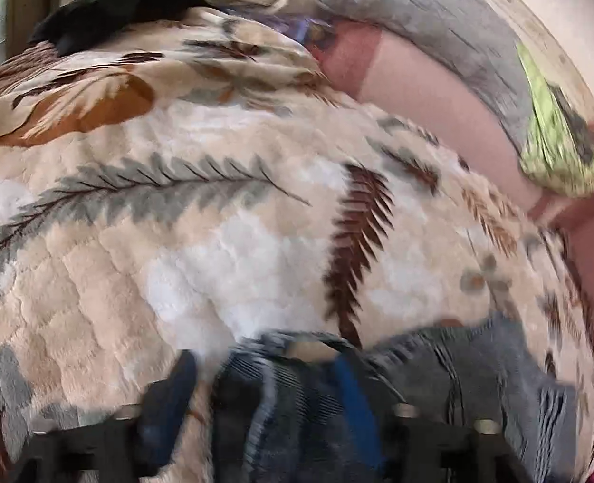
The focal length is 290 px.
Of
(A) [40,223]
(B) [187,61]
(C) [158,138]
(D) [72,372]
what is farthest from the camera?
(B) [187,61]

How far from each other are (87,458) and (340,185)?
26.4 cm

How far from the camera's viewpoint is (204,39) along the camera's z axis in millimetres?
396

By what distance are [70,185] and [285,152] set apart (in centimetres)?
17.8

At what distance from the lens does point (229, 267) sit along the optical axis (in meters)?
0.159

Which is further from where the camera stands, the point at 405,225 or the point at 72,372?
the point at 405,225

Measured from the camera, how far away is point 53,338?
0.094 m

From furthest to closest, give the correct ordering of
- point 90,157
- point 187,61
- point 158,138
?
point 187,61
point 158,138
point 90,157

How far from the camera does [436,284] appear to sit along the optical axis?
246 millimetres

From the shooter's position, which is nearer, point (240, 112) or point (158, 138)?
point (158, 138)

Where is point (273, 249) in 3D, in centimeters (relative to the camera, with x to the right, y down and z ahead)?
(-1.4, 0.5, 18.0)

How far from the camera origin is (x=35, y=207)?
126mm

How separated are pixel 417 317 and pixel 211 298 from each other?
0.153 metres

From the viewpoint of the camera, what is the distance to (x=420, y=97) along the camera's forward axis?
0.538m

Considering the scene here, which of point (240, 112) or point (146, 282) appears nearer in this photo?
point (146, 282)

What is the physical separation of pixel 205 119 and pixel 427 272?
245 mm

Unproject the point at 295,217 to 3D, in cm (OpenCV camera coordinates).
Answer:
(-0.1, -1.8, 21.2)

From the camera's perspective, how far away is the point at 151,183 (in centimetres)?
17.5

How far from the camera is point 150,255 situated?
0.143 m

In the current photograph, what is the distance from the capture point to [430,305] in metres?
0.223

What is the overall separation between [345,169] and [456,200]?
0.223 metres

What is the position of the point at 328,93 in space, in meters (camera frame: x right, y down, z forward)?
(0.060, -0.261, 0.467)
